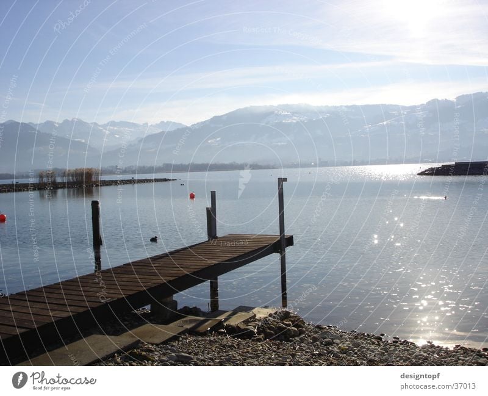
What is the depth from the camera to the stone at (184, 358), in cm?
872.7
